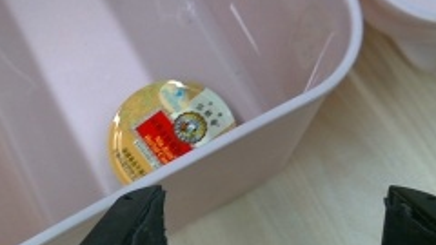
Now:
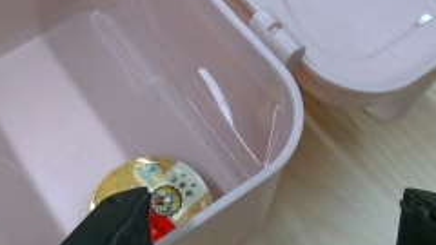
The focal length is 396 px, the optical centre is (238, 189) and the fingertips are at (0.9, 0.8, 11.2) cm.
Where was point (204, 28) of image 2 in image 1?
out of view
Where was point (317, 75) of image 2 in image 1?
out of view
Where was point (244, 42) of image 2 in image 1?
out of view
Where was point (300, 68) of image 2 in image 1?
out of view
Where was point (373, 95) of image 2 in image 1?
[434, 26]
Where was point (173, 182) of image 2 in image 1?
[199, 109]
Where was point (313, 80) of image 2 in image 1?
[373, 3]
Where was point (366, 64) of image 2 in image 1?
out of view
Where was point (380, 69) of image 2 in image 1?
out of view
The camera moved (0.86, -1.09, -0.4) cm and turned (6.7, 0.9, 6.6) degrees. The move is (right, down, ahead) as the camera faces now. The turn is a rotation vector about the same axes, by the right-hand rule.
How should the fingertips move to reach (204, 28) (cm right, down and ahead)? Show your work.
In image 1: out of view, so can't triangulate
Estimated depth ~ 15.9 cm
Right of the camera = (x - centre x) * depth / focal length = (204 - 238) * 15.9 / 396 = -1.4 cm
Down from the camera = (y - centre y) * depth / focal length = (28 - 189) * 15.9 / 396 = -6.5 cm
Offset = (right, down, depth) - fingertips = (-1.4, -6.5, 15.9) - (0.9, 0.8, 11.2) = (-2.3, -7.3, 4.7) cm
Between the fingers? no
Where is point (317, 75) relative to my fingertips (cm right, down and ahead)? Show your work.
In image 1: out of view, so can't triangulate
Estimated depth ~ 13.0 cm
Right of the camera = (x - centre x) * depth / focal length = (317 - 238) * 13.0 / 396 = 2.6 cm
Down from the camera = (y - centre y) * depth / focal length = (75 - 189) * 13.0 / 396 = -3.7 cm
Offset = (right, down, depth) - fingertips = (2.6, -3.7, 13.0) - (0.9, 0.8, 11.2) = (1.7, -4.5, 1.8) cm
Between the fingers? no
